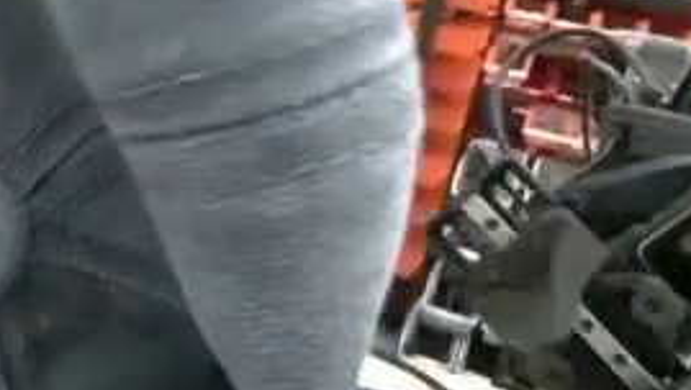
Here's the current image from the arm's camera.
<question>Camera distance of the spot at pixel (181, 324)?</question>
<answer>91 mm</answer>
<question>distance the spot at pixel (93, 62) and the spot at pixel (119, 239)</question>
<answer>21 mm</answer>
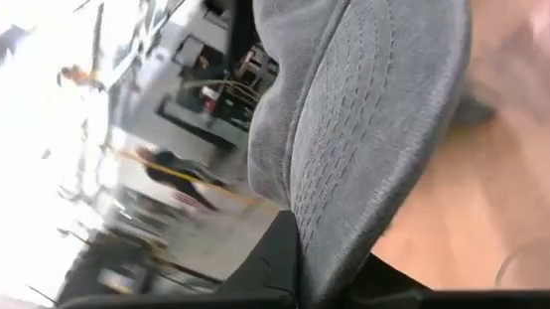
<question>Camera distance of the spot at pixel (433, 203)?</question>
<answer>384 mm</answer>
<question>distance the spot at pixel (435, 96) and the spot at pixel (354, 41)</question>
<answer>38 mm</answer>
